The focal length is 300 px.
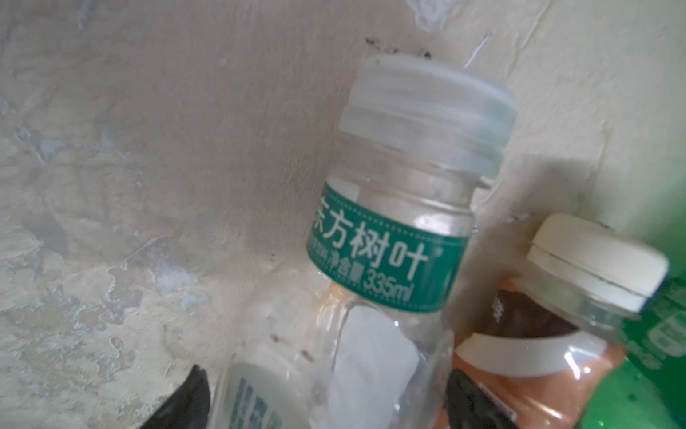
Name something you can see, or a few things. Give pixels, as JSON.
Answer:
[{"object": "clear white-capped bottle", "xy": [382, 250]}]

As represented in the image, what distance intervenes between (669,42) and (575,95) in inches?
1.10

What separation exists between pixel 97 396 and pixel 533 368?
19.8cm

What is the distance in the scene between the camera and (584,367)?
9.4cm

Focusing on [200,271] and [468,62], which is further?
[200,271]

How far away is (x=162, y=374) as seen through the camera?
0.470 ft

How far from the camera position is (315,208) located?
114mm

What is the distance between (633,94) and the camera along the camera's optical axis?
0.339 ft

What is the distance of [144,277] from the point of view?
12.3 cm

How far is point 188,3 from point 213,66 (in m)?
0.017

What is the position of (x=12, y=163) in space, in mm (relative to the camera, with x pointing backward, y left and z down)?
(-104, 123, -18)

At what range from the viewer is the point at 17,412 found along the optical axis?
0.151 meters

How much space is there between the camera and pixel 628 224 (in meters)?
0.121

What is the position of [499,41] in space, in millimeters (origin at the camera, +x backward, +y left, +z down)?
(-96, -49, -51)

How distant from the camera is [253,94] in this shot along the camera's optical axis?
3.88 inches

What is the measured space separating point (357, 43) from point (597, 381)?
0.123 m

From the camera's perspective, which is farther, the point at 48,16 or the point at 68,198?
the point at 68,198
